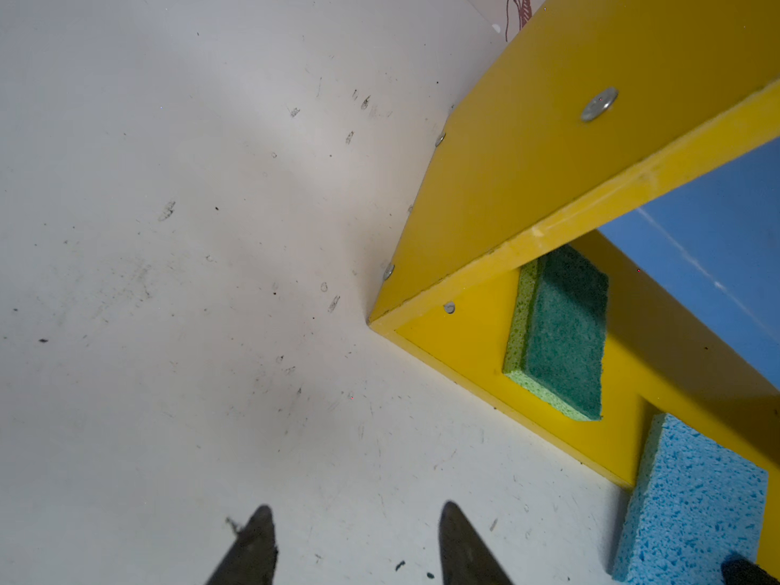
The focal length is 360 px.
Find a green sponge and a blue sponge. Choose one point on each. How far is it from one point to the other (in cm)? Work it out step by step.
Green sponge: at (558, 324), depth ≈ 24.7 cm
Blue sponge: at (694, 520), depth ≈ 24.7 cm
Difference across the image ≈ 15.6 cm
Depth difference = 24.7 - 24.7 = 0.0 cm
Distance = √(difference across the image² + depth difference²) = √(15.6² + 0.0²) = 15.6 cm
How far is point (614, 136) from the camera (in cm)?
10.3
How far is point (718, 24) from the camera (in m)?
0.090
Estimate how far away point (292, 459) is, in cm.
18.0
